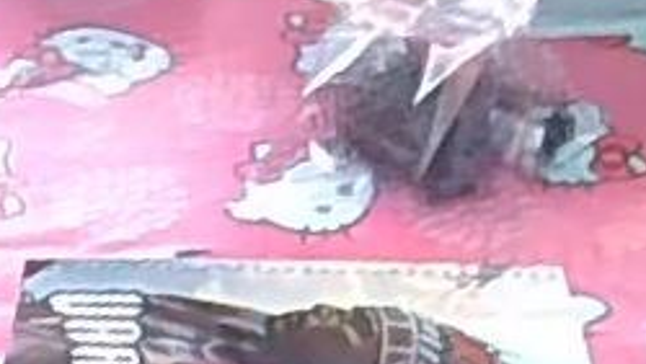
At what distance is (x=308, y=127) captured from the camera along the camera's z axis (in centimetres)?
78.9

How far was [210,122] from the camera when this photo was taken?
2.661 feet

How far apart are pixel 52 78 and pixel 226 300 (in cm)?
34.4

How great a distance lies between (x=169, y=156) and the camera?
0.781m

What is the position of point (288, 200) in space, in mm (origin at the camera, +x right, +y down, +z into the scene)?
(-17, 9, 751)

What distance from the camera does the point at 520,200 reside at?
0.766 m

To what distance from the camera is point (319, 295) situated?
0.547 meters

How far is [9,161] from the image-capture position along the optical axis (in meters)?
0.773

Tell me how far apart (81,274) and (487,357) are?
148 millimetres

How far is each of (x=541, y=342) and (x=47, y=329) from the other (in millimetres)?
171

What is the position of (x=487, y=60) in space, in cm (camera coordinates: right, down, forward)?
(8.0, -5.9, 75.5)

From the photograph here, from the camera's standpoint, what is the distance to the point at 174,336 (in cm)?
52.5

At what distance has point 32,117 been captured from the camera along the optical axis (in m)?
0.813

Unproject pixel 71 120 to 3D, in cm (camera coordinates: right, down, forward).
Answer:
(-13.6, -3.4, 81.2)

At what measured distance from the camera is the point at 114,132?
80.0 cm
